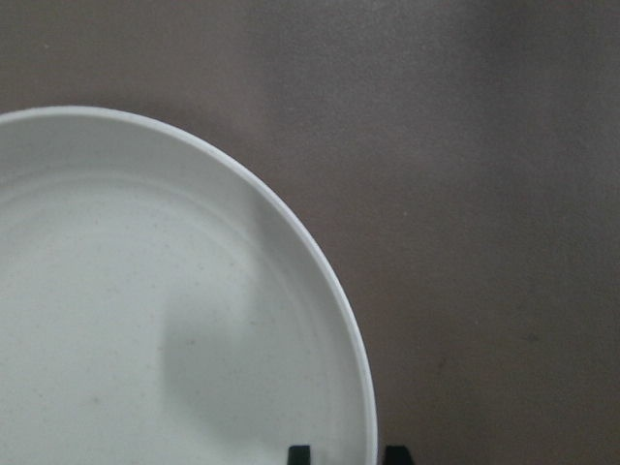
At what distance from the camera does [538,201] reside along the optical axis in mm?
161

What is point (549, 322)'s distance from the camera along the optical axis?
159mm

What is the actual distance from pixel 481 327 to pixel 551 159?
66 mm

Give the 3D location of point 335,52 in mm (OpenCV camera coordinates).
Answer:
(9, -67, 169)

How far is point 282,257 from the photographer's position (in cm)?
15.4

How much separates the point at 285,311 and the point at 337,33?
10.5 cm

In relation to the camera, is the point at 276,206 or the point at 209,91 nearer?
the point at 276,206

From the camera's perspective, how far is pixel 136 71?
0.175 m

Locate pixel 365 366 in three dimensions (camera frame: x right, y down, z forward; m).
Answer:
(0.017, 0.043, 0.143)

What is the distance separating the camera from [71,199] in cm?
16.6

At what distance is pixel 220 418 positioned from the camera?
0.162 meters

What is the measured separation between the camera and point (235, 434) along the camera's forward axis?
161 mm

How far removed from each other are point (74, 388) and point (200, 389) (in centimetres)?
4.8

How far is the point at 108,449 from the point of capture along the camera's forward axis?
6.49 inches

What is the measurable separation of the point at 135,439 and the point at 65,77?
0.142m

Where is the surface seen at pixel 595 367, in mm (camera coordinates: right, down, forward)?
(100, 48, 157)

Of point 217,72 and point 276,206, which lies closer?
point 276,206

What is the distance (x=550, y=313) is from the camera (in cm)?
15.9

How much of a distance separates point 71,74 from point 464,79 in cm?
15.2

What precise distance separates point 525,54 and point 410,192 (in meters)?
0.065
